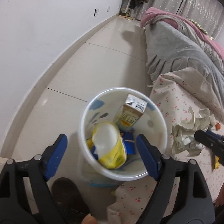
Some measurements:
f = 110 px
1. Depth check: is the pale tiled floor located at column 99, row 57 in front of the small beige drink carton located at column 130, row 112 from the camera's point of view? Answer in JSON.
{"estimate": false}
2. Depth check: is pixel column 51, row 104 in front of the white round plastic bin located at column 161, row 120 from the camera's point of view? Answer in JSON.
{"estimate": false}
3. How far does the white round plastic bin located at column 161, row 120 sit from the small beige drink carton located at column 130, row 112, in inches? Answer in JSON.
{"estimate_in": 2.9}
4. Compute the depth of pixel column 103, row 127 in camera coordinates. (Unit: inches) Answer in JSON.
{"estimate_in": 8.6}
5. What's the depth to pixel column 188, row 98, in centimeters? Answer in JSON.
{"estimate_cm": 26.5}
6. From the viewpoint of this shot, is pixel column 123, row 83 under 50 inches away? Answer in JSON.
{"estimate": true}
